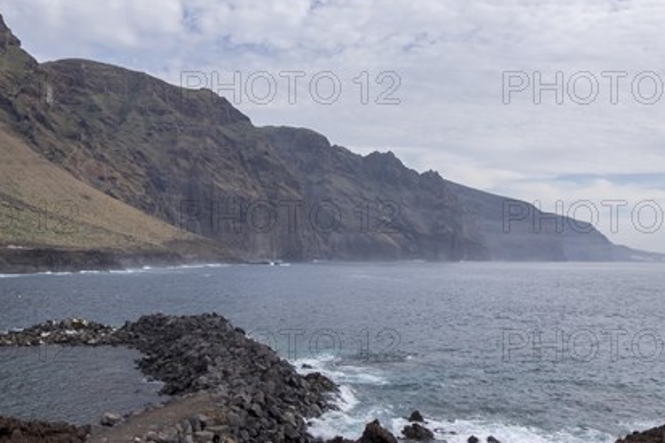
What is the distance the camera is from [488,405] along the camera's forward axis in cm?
2888

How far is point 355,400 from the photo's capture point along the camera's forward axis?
29842 millimetres

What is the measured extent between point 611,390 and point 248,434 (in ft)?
67.3

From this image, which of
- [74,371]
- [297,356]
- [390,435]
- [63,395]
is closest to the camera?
[390,435]

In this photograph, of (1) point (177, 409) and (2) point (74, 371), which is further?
(2) point (74, 371)

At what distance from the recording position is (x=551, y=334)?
53.2m

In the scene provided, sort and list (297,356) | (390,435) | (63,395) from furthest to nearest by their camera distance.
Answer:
(297,356), (63,395), (390,435)

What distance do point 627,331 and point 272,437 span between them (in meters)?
45.1

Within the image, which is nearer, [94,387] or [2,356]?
[94,387]

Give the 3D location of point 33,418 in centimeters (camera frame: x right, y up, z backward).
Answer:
(-1101, -724, -2308)

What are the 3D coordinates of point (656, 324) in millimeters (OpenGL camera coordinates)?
(32545, -10400, -63151)

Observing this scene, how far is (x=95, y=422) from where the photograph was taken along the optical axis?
2299cm

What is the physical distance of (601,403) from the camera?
30.0 meters

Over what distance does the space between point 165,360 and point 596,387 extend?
23381 mm

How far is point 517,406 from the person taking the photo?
28.8 metres

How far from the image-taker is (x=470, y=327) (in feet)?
182

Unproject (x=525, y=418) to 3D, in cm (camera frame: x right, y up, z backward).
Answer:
(838, -853, -2702)

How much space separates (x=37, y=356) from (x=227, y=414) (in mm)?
17755

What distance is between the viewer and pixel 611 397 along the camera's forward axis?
31290 millimetres

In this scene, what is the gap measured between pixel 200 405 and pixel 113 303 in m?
45.4

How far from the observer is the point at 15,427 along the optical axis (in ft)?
53.5

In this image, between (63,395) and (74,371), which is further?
(74,371)

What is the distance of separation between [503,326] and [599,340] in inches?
357
